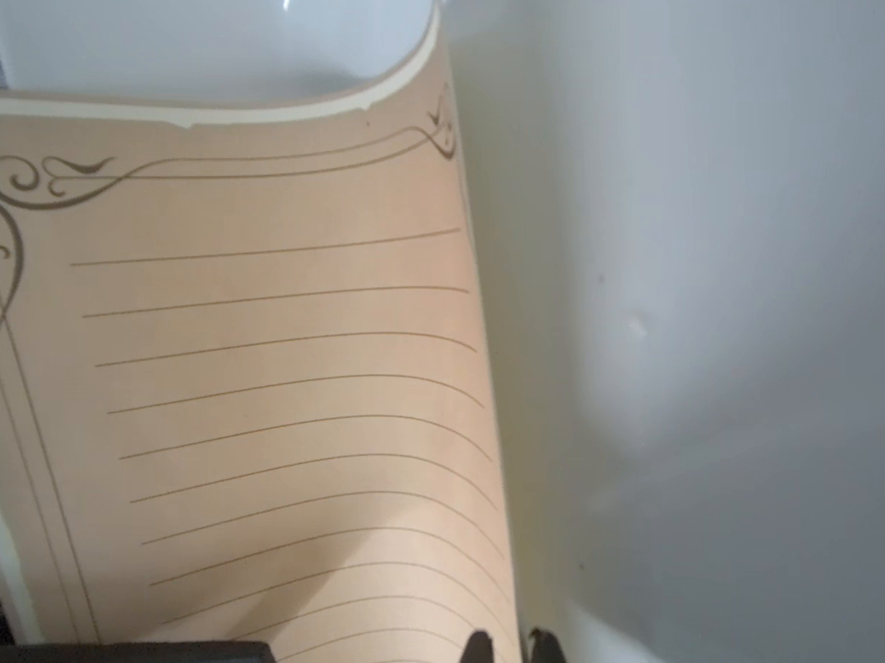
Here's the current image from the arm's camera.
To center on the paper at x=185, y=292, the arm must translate left.
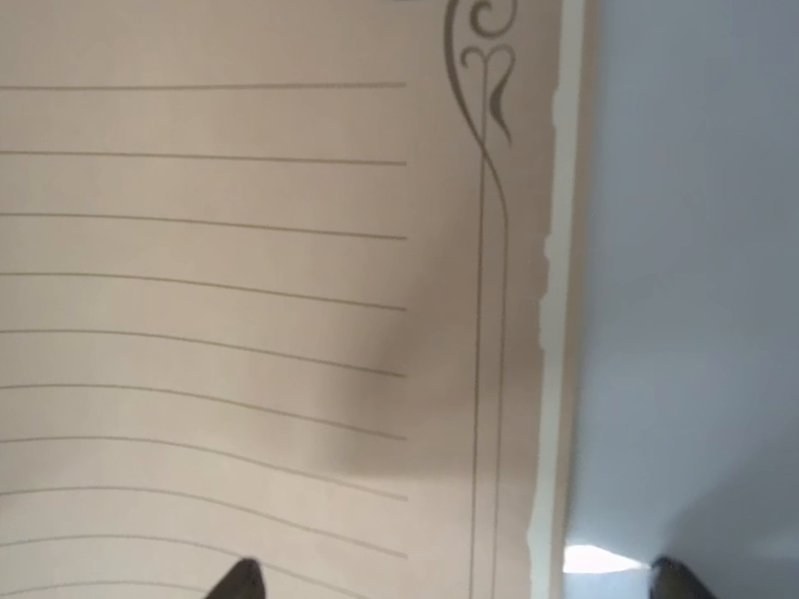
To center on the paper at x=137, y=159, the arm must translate left.
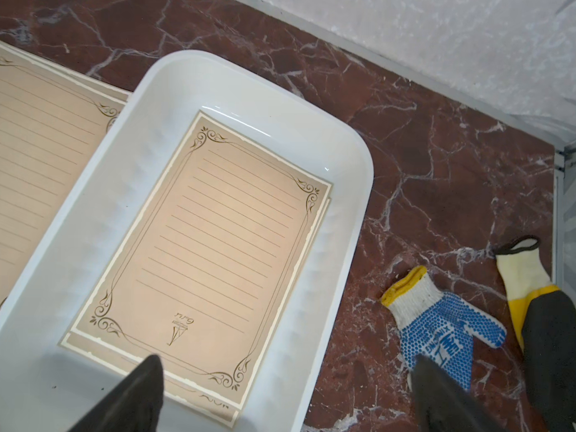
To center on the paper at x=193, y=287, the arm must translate left.
